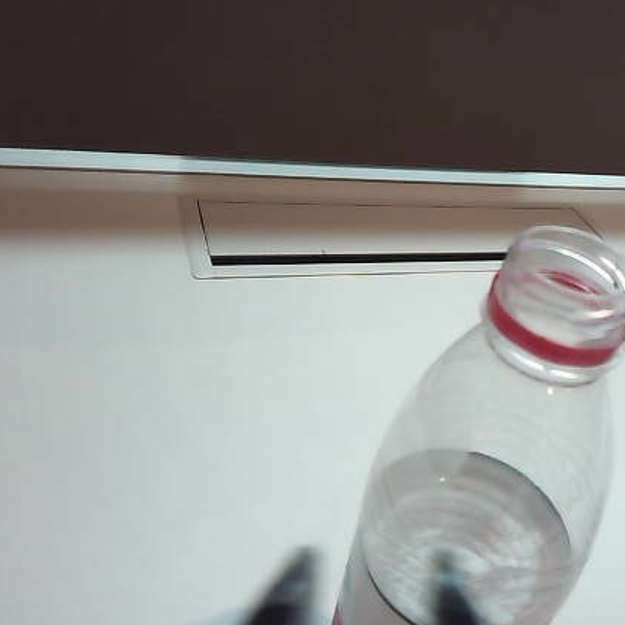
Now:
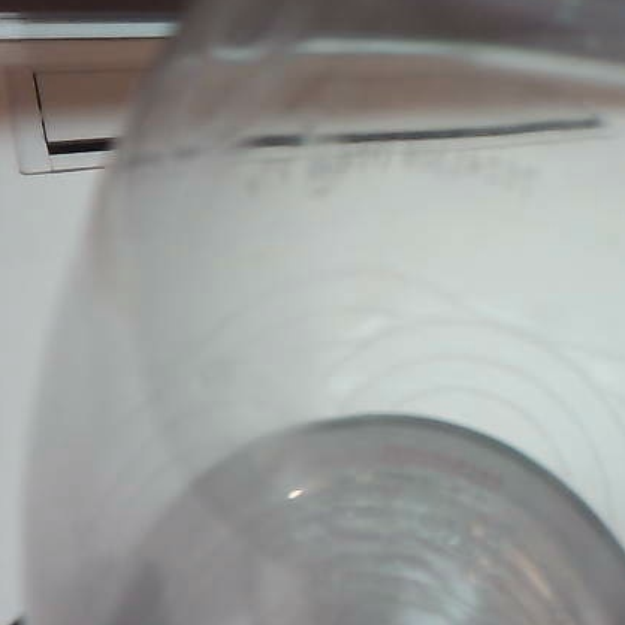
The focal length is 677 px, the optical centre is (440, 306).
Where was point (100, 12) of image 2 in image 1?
[247, 157]
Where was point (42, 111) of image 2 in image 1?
[206, 230]
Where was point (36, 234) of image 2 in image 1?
[207, 322]
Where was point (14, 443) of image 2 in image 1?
[201, 463]
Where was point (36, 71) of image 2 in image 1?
[199, 198]
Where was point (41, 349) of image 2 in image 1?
[215, 403]
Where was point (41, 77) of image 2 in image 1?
[203, 203]
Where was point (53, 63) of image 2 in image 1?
[211, 192]
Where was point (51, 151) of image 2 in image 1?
[214, 262]
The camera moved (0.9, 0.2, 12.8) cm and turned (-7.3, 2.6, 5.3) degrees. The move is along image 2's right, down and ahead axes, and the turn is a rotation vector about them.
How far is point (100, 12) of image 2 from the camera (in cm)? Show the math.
Same point in image 1: (247, 157)
Lens distortion: small
Without the rotation = (247, 157) rotated by (7.3, -2.6, -5.3) degrees = (188, 82)
Parallax in x = 188 - 100 = 88 px
Pixels from centre = 188 - 440 = -252 px
Depth = (focal length × move right - pixels from centre × move ahead) / parallax = (677 × 0.9 - (-252) × 12.8) / 88 = (609.3 - (-3225.6)) / 88 = 3834.9 / 88 = 43.6 cm
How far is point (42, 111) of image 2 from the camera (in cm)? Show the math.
Same point in image 1: (206, 230)
Lens distortion: small
Without the rotation = (206, 230) rotated by (7.3, -2.6, -5.3) degrees = (155, 163)
Parallax in x = 155 - 42 = 113 px
Pixels from centre = 155 - 440 = -285 px
Depth = (focal length × move right - pixels from centre × move ahead) / parallax = (677 × 0.9 - (-285) × 12.8) / 113 = (609.3 - (-3648)) / 113 = 4257.3 / 113 = 37.7 cm
